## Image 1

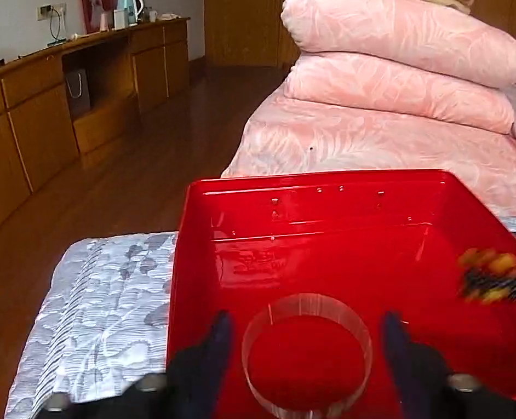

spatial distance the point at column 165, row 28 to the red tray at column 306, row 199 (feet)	7.8
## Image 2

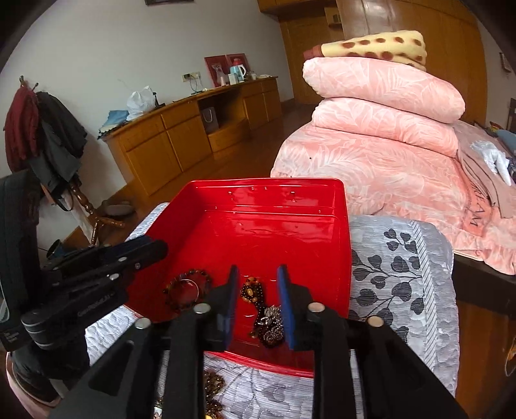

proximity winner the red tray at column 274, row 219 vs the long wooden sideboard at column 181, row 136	red tray
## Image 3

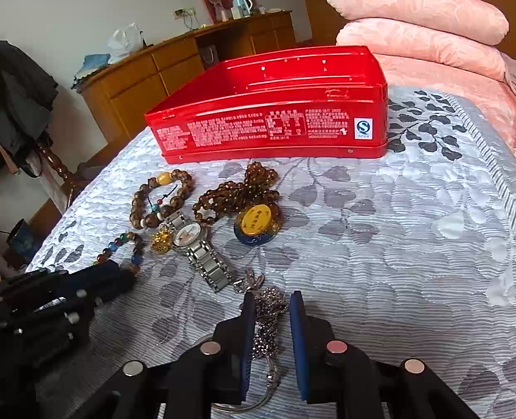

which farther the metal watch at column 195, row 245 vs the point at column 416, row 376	metal watch at column 195, row 245
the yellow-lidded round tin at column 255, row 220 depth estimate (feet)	0.6
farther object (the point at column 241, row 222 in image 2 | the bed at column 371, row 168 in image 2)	bed at column 371, row 168 in image 2
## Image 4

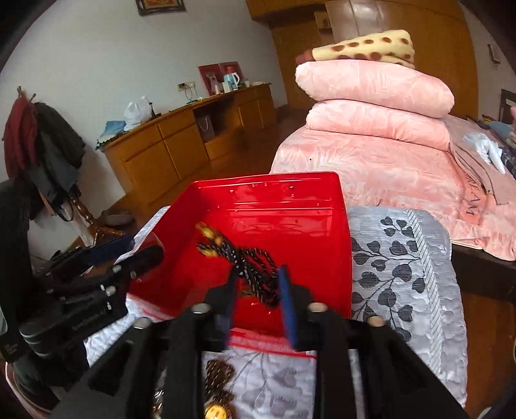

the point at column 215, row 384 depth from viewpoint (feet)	0.5
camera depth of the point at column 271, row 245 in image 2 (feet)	0.9
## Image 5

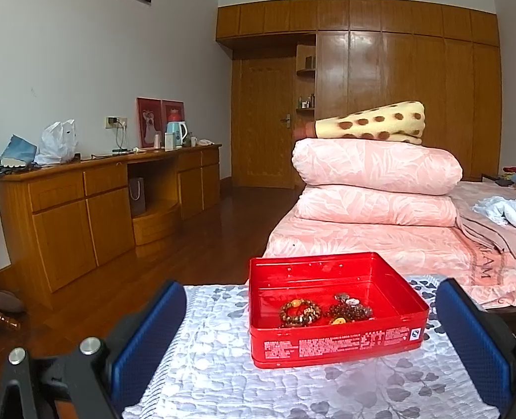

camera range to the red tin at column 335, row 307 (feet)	1.5
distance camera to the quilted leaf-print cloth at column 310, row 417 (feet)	0.9
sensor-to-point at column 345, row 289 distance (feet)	1.8
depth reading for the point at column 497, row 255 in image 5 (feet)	2.5
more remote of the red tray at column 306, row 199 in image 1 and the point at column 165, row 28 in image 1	point at column 165, row 28 in image 1
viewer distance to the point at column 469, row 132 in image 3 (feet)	0.7
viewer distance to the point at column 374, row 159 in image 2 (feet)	1.7
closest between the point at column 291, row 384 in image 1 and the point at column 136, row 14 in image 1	point at column 291, row 384 in image 1
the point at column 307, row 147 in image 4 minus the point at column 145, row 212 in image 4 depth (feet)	-2.7
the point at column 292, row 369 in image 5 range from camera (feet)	1.2
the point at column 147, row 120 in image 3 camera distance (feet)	0.8
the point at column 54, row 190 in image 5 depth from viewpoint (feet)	4.3
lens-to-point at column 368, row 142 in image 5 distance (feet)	3.5
